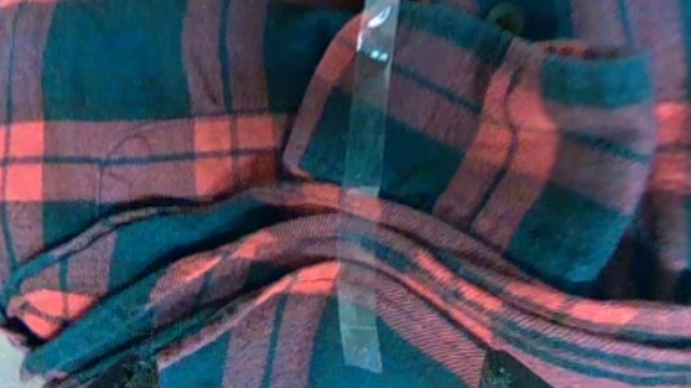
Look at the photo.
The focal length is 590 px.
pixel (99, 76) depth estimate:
18.4 centimetres
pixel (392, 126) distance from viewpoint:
17.7 centimetres
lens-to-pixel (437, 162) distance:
17.7 centimetres
